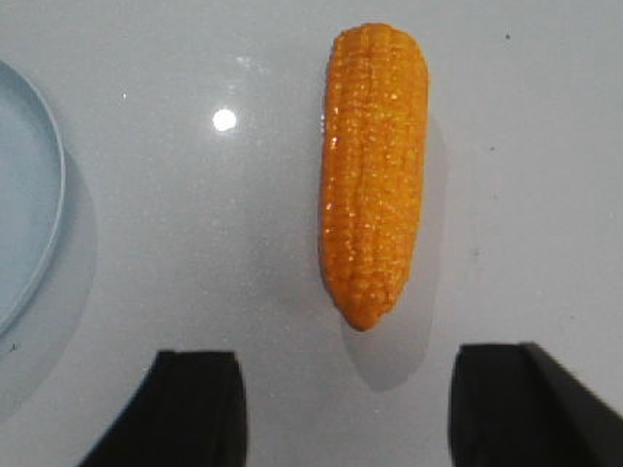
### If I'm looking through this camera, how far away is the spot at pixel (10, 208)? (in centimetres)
33.4 centimeters.

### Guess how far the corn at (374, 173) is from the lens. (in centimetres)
28.2 centimeters.

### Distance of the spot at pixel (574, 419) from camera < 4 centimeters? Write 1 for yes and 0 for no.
0

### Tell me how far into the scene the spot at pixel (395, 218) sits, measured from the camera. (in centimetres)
27.9 centimeters.

